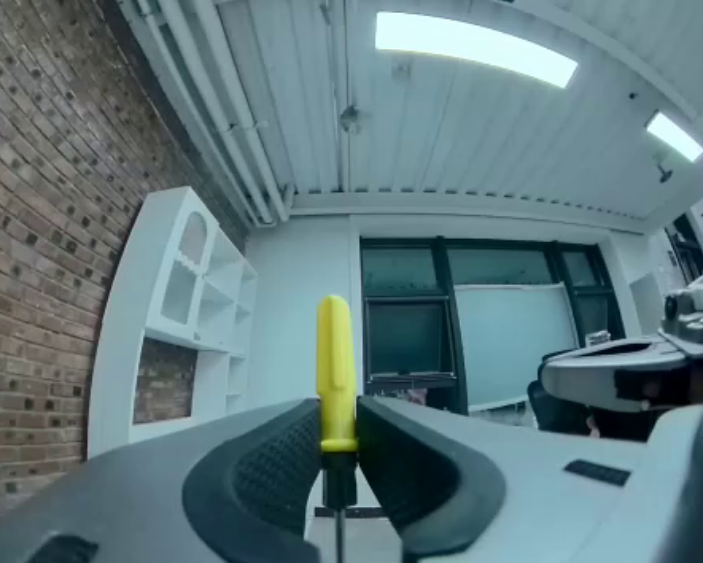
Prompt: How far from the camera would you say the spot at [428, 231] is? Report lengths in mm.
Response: 2502 millimeters

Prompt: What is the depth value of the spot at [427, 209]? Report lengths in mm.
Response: 2277 millimeters

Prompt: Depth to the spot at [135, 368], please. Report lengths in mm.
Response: 602 millimeters

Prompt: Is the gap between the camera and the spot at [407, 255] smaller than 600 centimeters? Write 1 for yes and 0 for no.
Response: 1

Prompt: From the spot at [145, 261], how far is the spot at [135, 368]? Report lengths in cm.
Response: 41 centimeters

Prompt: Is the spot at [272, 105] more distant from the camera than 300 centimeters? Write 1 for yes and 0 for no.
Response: 0

